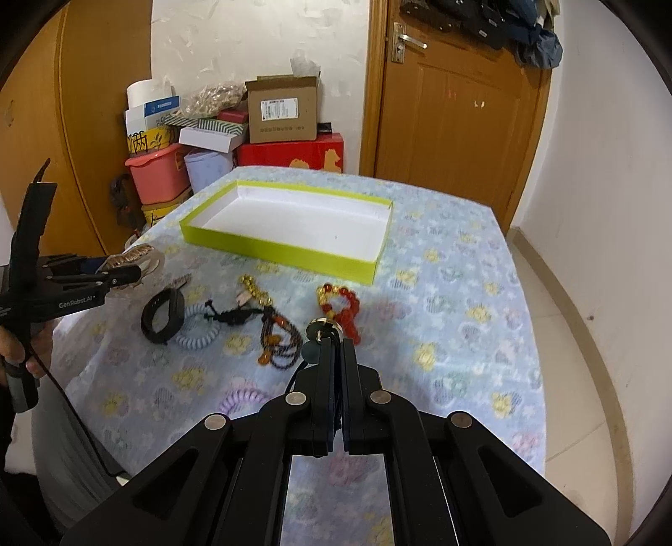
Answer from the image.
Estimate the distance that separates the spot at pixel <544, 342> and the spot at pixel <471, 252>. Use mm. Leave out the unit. 862
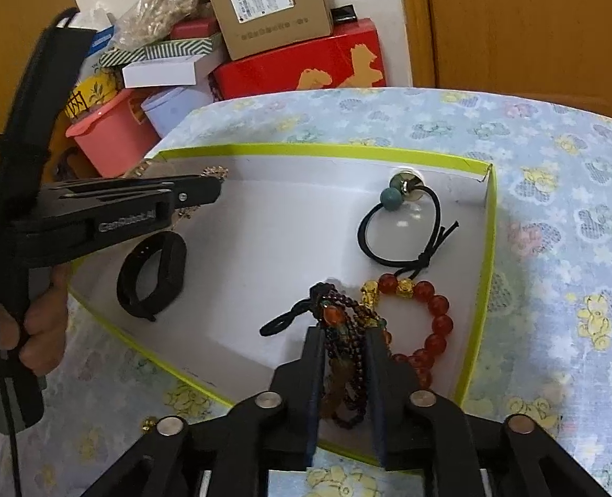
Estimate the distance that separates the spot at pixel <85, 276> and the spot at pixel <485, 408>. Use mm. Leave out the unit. 286
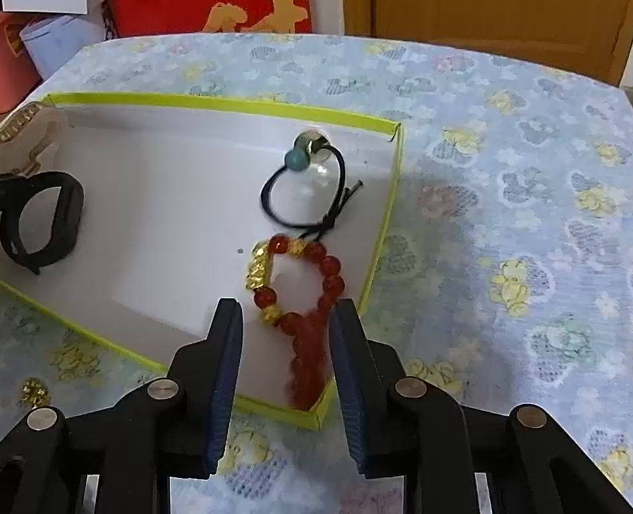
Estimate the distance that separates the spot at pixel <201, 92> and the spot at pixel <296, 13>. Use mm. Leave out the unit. 531
